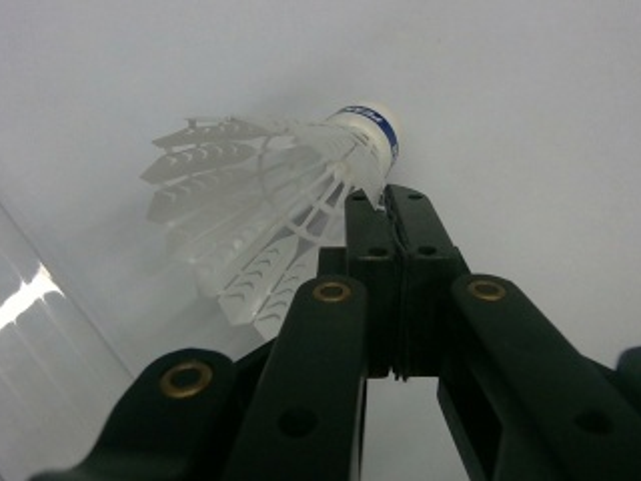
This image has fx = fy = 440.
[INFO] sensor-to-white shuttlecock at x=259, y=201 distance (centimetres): 14.5
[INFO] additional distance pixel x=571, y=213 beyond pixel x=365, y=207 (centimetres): 4.2
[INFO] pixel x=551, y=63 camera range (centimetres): 16.9
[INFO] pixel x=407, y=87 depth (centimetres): 16.5
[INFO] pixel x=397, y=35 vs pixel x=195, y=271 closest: pixel x=195, y=271
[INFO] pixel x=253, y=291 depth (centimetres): 13.9
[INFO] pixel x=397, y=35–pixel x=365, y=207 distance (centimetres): 9.2
